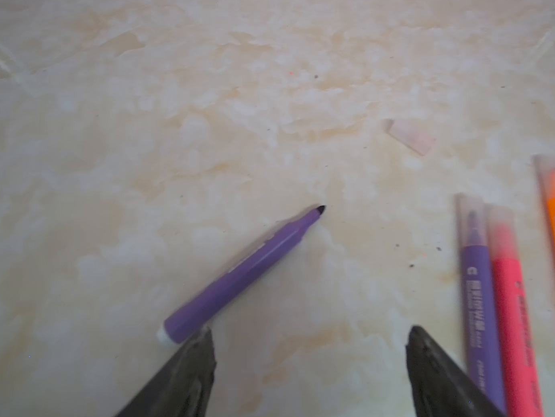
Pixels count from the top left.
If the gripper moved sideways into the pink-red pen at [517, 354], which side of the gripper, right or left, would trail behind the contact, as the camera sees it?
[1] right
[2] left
[2] left
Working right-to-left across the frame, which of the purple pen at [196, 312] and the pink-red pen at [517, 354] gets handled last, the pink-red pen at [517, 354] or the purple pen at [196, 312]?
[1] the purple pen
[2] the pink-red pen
[1] the purple pen
